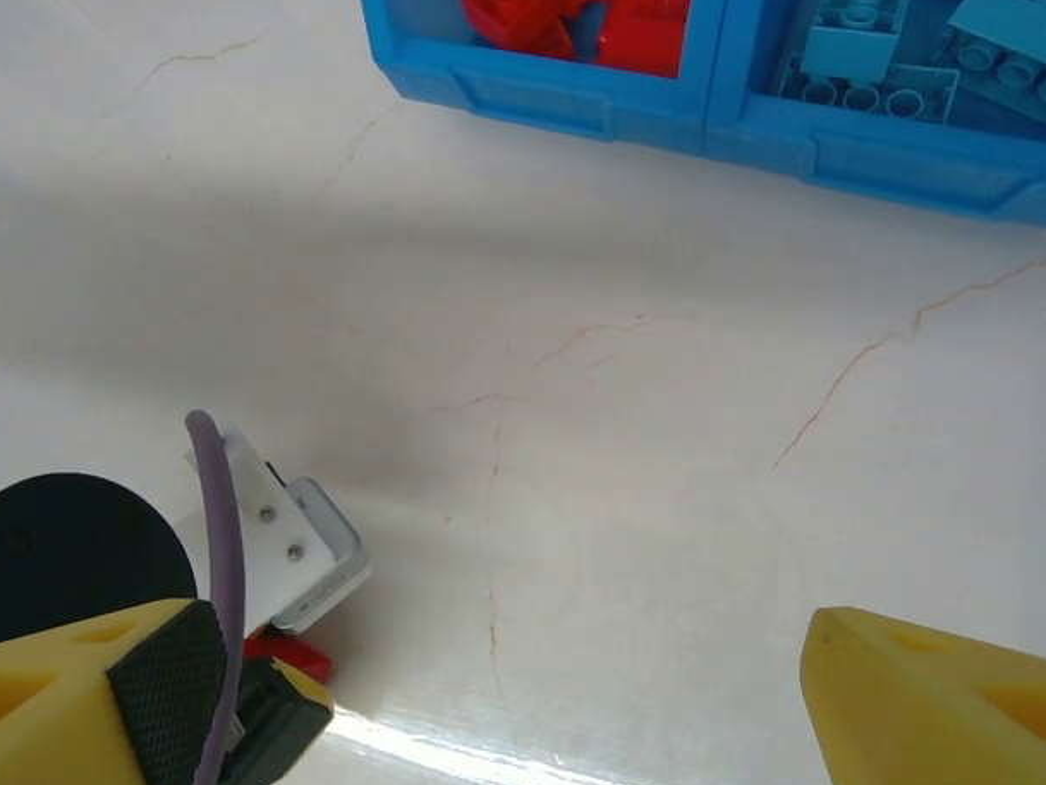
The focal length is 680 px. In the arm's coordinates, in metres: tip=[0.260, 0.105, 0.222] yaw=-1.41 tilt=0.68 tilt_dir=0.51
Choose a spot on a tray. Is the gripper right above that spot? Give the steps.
Tray: at (589, 98)
Going straight down, the gripper lands at: (636, 549)
Error right in the picture ≈ -0.009 m
Error up in the picture ≈ 0.182 m
Picture right, in the arm's axes = (cos(yaw), sin(yaw)) = (cos(-1.41), sin(-1.41)) = (0.160, -0.987)
Picture up, in the arm's axes = (-sin(yaw), cos(yaw)) = (0.987, 0.160)
Move = error right × picture right + error up × picture up = -0.009 × (0.160, -0.987) + 0.182 × (0.987, 0.160) = (0.178, 0.038) m
Target = tip + move = (0.260, 0.105) + (0.178, 0.038) = (0.438, 0.143) m
Length of the move = √(0.178² + 0.038²) = 0.182 m
Lined up (within 0.02 m)? 0.182 ≥ 0.02, so no
